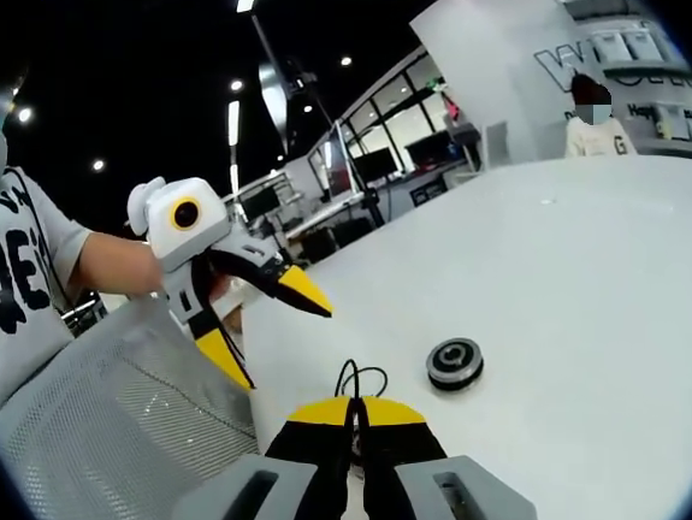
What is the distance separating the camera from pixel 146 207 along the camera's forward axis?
0.172 m

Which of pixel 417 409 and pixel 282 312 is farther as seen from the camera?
pixel 282 312

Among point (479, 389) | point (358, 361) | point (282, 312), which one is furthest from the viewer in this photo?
point (282, 312)

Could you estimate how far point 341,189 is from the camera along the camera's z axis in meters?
0.843

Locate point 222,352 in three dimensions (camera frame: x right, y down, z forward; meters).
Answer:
(-0.089, 0.065, 0.159)

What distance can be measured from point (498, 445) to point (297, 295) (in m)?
0.173

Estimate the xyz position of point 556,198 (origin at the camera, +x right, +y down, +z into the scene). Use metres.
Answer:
(0.392, -0.121, 0.347)

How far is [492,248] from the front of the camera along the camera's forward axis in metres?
0.313

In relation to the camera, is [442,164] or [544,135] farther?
[442,164]

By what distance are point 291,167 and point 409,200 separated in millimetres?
3079

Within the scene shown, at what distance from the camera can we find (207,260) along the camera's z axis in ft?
0.713

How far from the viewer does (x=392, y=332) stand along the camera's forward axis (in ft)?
0.839

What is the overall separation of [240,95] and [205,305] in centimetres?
302.9

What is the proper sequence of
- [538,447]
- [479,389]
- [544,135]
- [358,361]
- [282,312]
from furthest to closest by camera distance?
[544,135], [282,312], [358,361], [479,389], [538,447]

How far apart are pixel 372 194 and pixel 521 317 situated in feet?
2.312

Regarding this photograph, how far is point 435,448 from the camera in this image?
0.058 meters

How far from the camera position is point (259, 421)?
208mm

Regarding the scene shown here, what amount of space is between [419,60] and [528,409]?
3663mm

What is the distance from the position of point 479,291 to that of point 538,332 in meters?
0.094

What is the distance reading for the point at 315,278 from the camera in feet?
1.840

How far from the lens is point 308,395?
0.721 ft

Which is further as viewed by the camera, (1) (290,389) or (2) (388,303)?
(2) (388,303)

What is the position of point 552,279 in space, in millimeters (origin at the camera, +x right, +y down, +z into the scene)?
(207, 18, 193)
